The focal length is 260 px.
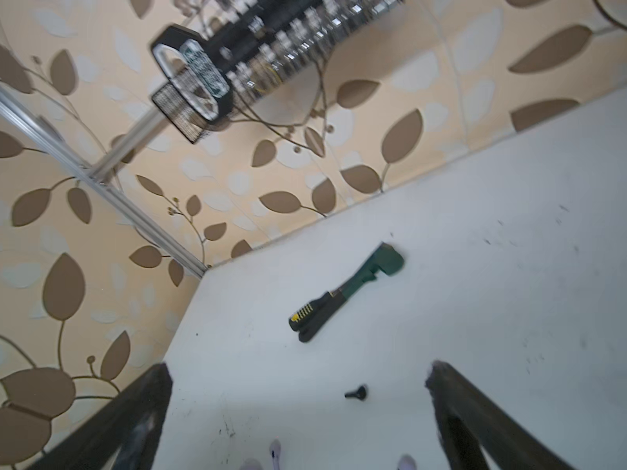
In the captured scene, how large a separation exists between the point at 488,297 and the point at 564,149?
0.907ft

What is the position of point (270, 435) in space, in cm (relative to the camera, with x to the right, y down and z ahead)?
(-6.5, 27.8, 39.7)

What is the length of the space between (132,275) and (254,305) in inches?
16.53

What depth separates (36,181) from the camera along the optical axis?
62.4 cm

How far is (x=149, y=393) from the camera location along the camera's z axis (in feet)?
0.258

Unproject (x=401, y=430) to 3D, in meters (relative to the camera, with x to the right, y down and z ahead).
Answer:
(0.100, 0.211, 0.316)

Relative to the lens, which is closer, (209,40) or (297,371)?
(209,40)

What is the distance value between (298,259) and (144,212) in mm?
537

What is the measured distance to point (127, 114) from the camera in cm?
60.2

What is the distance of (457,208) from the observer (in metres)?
0.477

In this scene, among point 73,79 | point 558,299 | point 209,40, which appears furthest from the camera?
point 73,79

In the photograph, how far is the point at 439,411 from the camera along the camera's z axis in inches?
3.56

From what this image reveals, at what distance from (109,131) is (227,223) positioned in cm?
36.6

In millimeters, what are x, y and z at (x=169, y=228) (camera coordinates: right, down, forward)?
(-471, -22, 836)

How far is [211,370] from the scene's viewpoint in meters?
0.559

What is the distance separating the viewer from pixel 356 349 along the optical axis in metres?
0.408

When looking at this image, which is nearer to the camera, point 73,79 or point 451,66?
point 451,66

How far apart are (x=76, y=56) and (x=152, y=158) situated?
0.767 ft

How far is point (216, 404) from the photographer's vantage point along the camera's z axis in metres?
0.493

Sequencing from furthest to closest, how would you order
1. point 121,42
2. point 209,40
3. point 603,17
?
1. point 121,42
2. point 603,17
3. point 209,40

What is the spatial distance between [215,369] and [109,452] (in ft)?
1.839

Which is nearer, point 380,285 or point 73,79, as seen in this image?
point 380,285

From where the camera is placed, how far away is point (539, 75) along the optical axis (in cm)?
47.4
